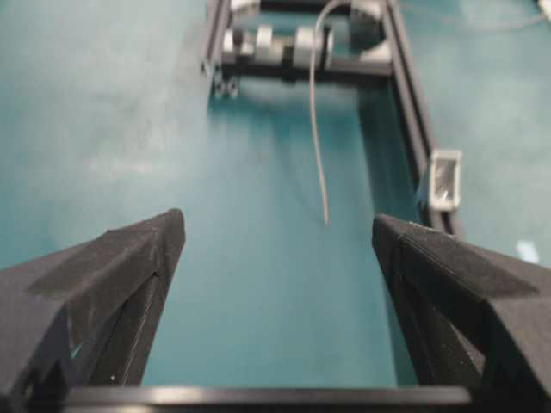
I want to know how far the spot at (131, 382) is from the camera. Use centimeters. Reply in plain English.
=> The depth is 12.3 cm.
Would you say the spot at (349, 374) or the spot at (359, 60) is farther from the camera? Reply in plain English.
=> The spot at (359, 60) sits farther back.
How far into the scene is the spot at (465, 36), counting from the camera? Use centimeters. Reply in plain English.
=> Depth: 59.2 cm.
Tell me the distance from the viewpoint to the spot at (504, 37). Use centimeters. Reply in plain English.
=> About 59.4 cm from the camera.
how far away is the spot at (256, 307) from the camera in this shot
Use centimeters. Reply in plain English.
=> I'd estimate 34.4 cm.
